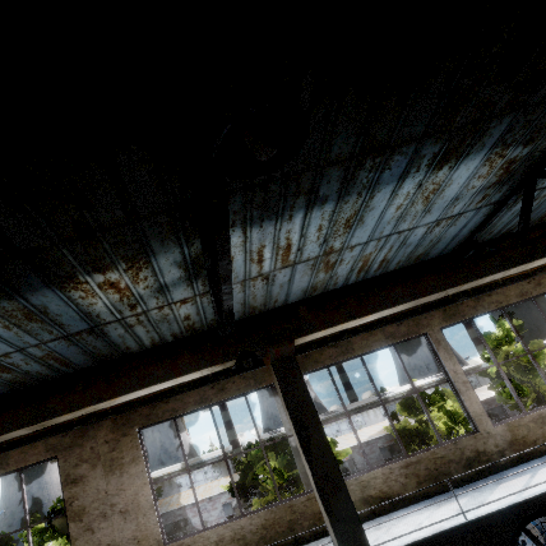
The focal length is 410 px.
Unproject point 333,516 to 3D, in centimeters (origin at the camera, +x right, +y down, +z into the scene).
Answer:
(94, 388, 641)

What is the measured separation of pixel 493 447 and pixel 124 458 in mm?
8729

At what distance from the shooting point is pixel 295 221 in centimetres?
747

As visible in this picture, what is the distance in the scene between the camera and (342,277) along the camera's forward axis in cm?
1091

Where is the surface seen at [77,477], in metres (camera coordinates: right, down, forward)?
(-4.64, 4.85, 8.90)

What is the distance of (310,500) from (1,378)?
766 centimetres

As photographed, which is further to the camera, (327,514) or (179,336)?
(179,336)

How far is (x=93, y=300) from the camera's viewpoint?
7.20 m

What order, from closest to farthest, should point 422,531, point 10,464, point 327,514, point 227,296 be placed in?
point 227,296 → point 327,514 → point 422,531 → point 10,464

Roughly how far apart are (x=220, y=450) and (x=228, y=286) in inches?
2110

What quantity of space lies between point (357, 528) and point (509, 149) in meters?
7.10

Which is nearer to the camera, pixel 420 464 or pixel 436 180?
pixel 436 180

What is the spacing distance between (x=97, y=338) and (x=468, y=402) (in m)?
9.02

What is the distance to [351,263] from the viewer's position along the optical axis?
10265 mm

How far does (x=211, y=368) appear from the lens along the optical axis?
24.0 feet

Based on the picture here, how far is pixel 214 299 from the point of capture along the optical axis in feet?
26.4

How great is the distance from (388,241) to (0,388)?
9962 millimetres

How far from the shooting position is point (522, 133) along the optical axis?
778cm

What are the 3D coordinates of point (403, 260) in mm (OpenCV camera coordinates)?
(3430, -282, 11478)

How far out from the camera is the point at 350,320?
25.8 ft

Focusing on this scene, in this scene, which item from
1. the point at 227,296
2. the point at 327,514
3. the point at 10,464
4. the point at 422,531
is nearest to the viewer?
the point at 227,296

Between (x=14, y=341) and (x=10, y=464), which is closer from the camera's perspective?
(x=14, y=341)

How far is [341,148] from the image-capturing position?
6.15 metres
